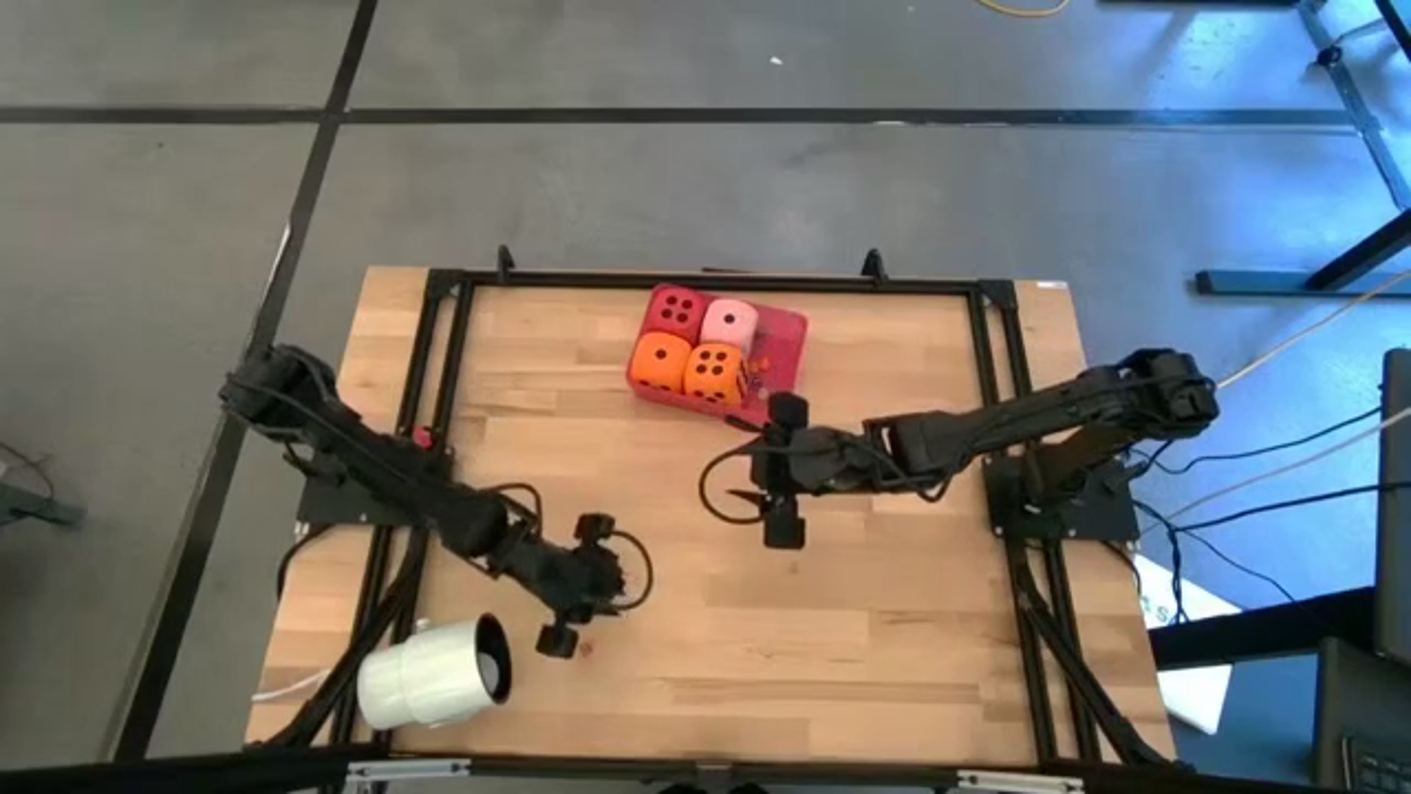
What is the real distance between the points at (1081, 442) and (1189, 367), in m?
0.172
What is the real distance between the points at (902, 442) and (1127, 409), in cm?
20.9
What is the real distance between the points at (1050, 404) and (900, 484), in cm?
16.4
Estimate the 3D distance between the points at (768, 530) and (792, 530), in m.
0.030
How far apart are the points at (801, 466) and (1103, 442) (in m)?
0.355
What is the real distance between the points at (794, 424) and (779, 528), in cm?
12.6
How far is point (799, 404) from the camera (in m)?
0.862
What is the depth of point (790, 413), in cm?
84.5
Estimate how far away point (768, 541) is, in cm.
81.9
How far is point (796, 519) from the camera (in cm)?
83.7
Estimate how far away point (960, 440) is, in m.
0.719
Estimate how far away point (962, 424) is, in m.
0.725
